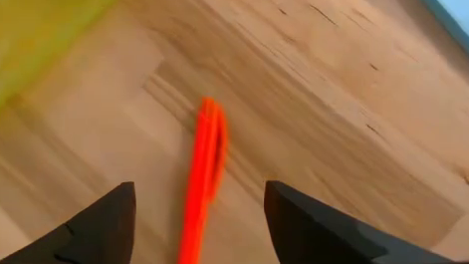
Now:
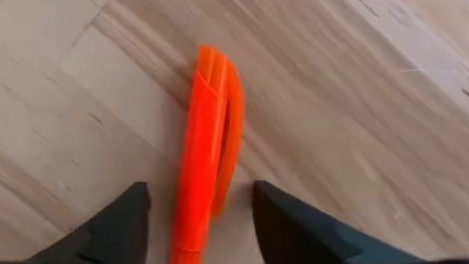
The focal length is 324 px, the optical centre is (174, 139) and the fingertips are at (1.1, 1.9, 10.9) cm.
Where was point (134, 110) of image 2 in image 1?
[163, 135]
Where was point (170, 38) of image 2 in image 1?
[186, 94]
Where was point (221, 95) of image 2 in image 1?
[214, 125]
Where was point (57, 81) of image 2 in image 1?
[120, 118]
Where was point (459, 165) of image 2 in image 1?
[370, 172]
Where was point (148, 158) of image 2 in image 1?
[170, 163]
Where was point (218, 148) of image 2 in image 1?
[213, 157]
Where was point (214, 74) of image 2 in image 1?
[210, 113]
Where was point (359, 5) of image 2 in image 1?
[297, 75]
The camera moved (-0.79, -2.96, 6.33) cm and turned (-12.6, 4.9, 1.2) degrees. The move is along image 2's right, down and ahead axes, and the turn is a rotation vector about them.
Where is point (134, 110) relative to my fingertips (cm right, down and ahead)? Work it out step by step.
Same point in image 1: (163, 135)
Lens distortion: small
With the camera's turn undone = (163, 135) rotated by (12.6, -4.9, -1.2) degrees = (133, 63)
Disparity in y = 63 - 110 = -47 px
Pixels from centre = 63 - 139 = -76 px
Depth = (focal length · move down - pixels from centre · move ahead) / disparity = (324 · (-2.96) - (-76) · 6.33) / (-47) = (-959.04 - (-481.08)) / (-47) = -477.96 / (-47) = 10.2 cm
Right of the camera = (x - centre x) · depth / focal length = (134 - 174) · 10.2 / 324 = -1.3 cm
Down from the camera = (y - centre y) · depth / focal length = (110 - 139) · 10.2 / 324 = -0.9 cm
Offset = (right, down, depth) - fingertips = (-1.3, -0.9, 10.2) - (1.1, 1.9, 10.9) = (-2.4, -2.8, -0.7) cm
Is that point where the fingertips would close? no
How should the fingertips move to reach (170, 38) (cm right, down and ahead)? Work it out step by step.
Same point in image 1: (186, 94)
Lens distortion: small
With the camera's turn undone = (186, 94) rotated by (12.6, -4.9, -1.2) degrees = (156, 18)
Disparity in y = 18 - 38 = -20 px
Pixels from centre = 18 - 139 = -121 px
Depth = (focal length · move down - pixels from centre · move ahead) / disparity = (324 · (-2.96) - (-121) · 6.33) / (-20) = (-959.04 - (-765.93)) / (-20) = -193.11 / (-20) = 9.7 cm
Right of the camera = (x - centre x) · depth / focal length = (170 - 174) · 9.7 / 324 = -0.1 cm
Down from the camera = (y - centre y) · depth / focal length = (38 - 139) · 9.7 / 324 = -3.0 cm
Offset = (right, down, depth) - fingertips = (-0.1, -3.0, 9.7) - (1.1, 1.9, 10.9) = (-1.2, -4.9, -1.2) cm
Is that point where the fingertips would close? no
